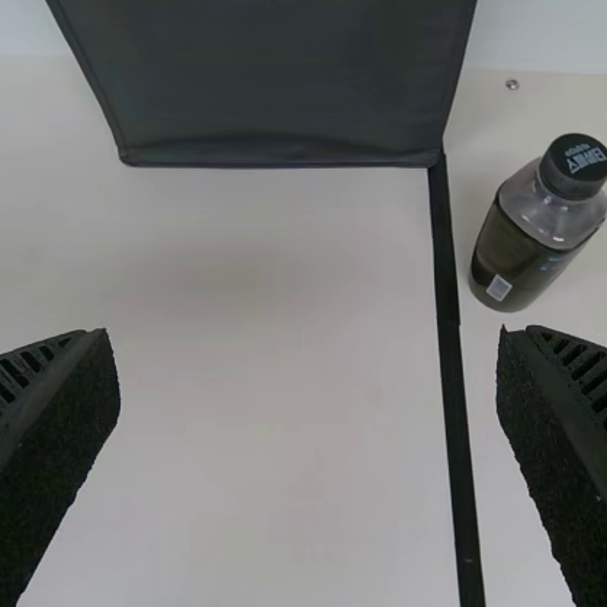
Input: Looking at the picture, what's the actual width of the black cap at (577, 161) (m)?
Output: 0.038 m
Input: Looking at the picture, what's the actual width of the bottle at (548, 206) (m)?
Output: 0.068 m
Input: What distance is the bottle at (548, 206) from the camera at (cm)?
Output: 36.0 cm
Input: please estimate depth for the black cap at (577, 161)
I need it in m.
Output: 0.339 m
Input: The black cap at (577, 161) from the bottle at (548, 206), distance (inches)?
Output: 1.3 in
